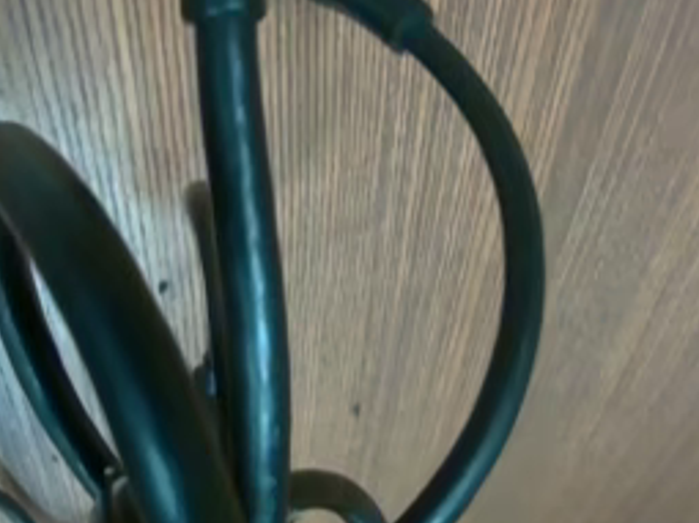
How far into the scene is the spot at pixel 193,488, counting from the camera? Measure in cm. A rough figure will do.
6
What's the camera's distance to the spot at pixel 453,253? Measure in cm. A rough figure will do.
27
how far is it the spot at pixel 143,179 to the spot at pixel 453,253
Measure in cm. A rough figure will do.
10
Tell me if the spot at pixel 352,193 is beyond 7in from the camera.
Yes
